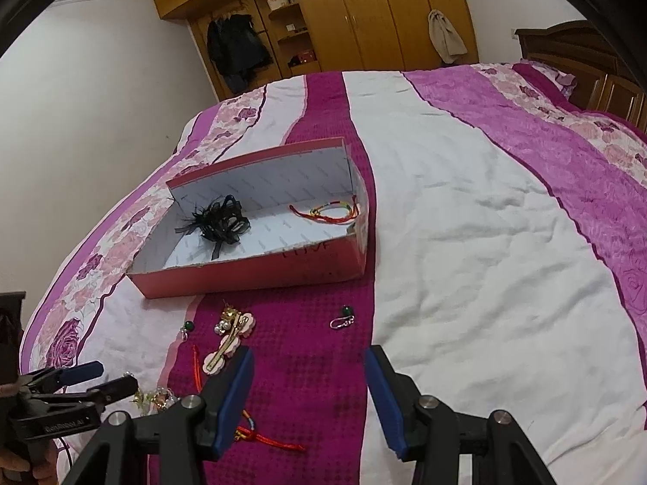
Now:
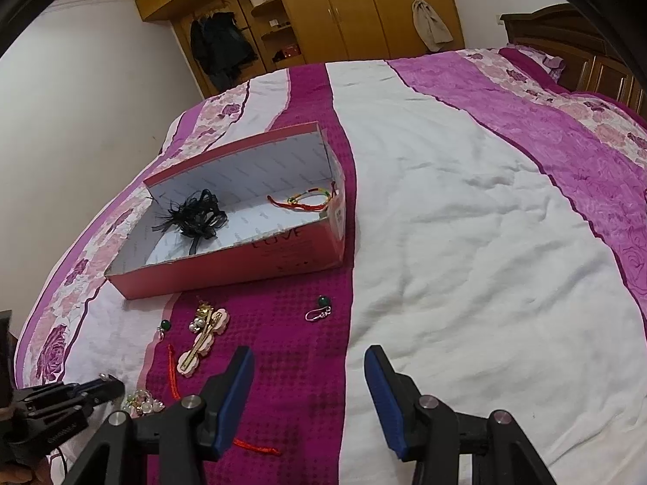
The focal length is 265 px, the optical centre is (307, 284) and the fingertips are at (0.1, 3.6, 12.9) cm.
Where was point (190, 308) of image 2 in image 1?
[214, 311]
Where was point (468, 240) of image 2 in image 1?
[479, 259]
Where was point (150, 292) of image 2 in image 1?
[172, 292]
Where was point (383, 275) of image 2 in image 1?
[402, 289]
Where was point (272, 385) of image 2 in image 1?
[298, 387]
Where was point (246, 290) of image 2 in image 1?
[271, 296]
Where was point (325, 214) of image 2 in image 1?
[353, 230]
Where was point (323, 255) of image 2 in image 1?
[347, 267]
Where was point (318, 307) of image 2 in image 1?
[342, 316]
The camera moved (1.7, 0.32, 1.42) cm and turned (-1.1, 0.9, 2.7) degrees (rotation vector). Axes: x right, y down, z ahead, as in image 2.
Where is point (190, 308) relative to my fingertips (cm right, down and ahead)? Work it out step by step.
In image 1: (214, 311)
Lens distortion: too large to triangulate
Depth ≈ 23.5 cm
Right of the camera ≈ -11.1 cm
Down from the camera ≈ 2.3 cm
From the fingertips = (right, down, depth) − fingertips = (-11.1, 2.3, 23.5) − (0.1, 3.6, 12.9) = (-11.2, -1.3, 10.6) cm
Is that point where the fingertips would close? no
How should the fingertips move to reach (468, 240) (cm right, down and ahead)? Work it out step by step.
In image 1: (479, 259)
Lens distortion: too large to triangulate
Depth ≈ 19.2 cm
Right of the camera ≈ 13.6 cm
Down from the camera ≈ -3.7 cm
From the fingertips = (right, down, depth) − fingertips = (13.6, -3.7, 19.2) − (0.1, 3.6, 12.9) = (13.5, -7.3, 6.3) cm
Is that point where the fingertips would close? no
